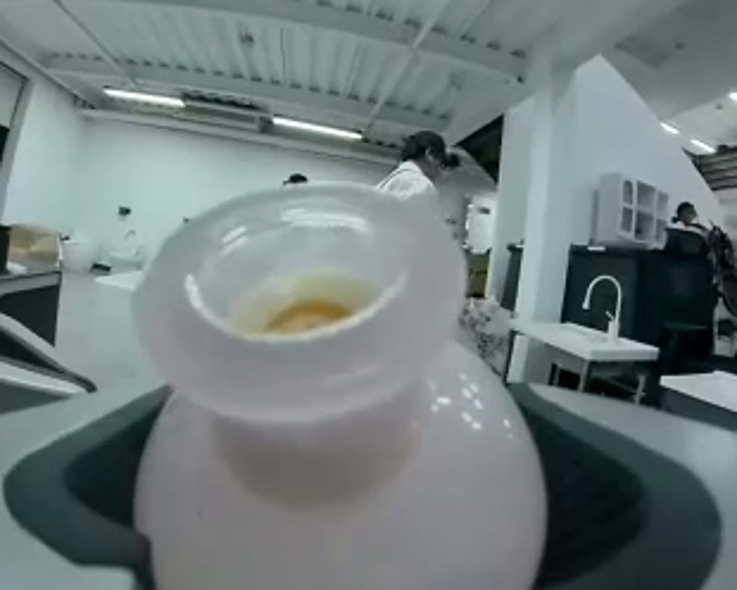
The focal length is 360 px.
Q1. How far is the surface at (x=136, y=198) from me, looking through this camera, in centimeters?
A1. 483.7 centimeters.

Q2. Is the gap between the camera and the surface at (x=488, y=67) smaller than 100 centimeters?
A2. No.

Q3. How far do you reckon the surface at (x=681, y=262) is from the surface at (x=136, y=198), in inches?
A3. 251.3 inches.

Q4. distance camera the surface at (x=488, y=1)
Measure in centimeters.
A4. 182.9 centimeters.

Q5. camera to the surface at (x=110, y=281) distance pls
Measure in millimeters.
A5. 2122 millimeters.

